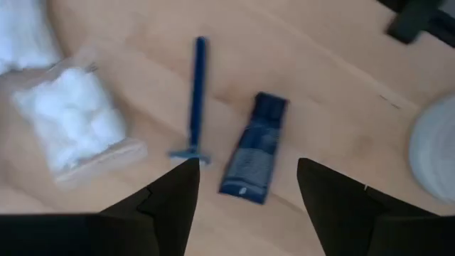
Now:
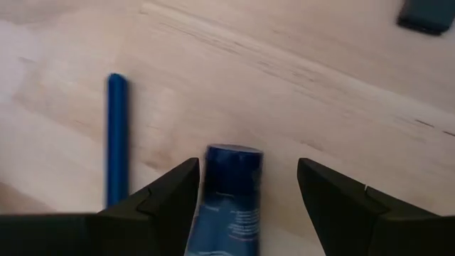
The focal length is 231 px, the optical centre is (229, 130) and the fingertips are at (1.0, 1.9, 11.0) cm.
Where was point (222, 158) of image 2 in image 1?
[265, 99]
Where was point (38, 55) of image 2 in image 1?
[143, 14]
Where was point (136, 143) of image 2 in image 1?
[210, 84]
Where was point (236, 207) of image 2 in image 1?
[270, 126]
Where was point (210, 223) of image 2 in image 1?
[254, 133]
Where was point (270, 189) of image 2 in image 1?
[285, 122]
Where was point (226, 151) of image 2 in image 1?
[267, 96]
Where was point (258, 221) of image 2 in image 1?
[279, 137]
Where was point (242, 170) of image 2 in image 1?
[276, 108]
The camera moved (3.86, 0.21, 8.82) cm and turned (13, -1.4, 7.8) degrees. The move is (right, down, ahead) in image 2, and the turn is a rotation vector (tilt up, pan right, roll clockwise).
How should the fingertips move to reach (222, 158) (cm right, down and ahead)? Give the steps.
In image 1: (265, 99)
Lens distortion: small
With the camera's turn undone = (265, 99) rotated by (-13, 1.4, -7.8) degrees = (270, 147)
Disparity in x = 270 - 222 = 48 px
Pixels from centre = 270 - 229 = 41 px
Depth = (focal length * move right - pixels from centre * move ahead) / disparity = (231 * 3.86 - 41 * 8.82) / 48 = (891.66 - 361.62) / 48 = 530.04 / 48 = 11.0 cm
Right of the camera = (x - centre x) * depth / focal length = (222 - 229) * 11.0 / 231 = -0.3 cm
Down from the camera = (y - centre y) * depth / focal length = (158 - 130) * 11.0 / 231 = 1.3 cm
From the fingertips = (right, down, depth) - fingertips = (-0.3, 1.3, 11.0) - (1.0, 1.9, 11.0) = (-1.3, -0.6, 0.0) cm
If I closed now, would that point be between the fingertips? yes
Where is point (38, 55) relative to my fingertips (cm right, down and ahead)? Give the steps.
In image 1: (143, 14)
Lens distortion: small
With the camera's turn undone = (143, 14) rotated by (-13, 1.4, -7.8) degrees = (145, 85)
Disparity in x = 145 - 38 = 107 px
Pixels from centre = 145 - 229 = -84 px
Depth = (focal length * move right - pixels from centre * move ahead) / disparity = (231 * 3.86 - (-84) * 8.82) / 107 = (891.66 - (-740.88)) / 107 = 1632.54 / 107 = 15.3 cm
Right of the camera = (x - centre x) * depth / focal length = (38 - 229) * 15.3 / 231 = -12.7 cm
Down from the camera = (y - centre y) * depth / focal length = (55 - 130) * 15.3 / 231 = -5.0 cm
From the fingertips = (right, down, depth) - fingertips = (-12.7, -5.0, 15.3) - (1.0, 1.9, 11.0) = (-13.7, -6.9, 4.3) cm
If I closed now, would that point be between the fingertips? no
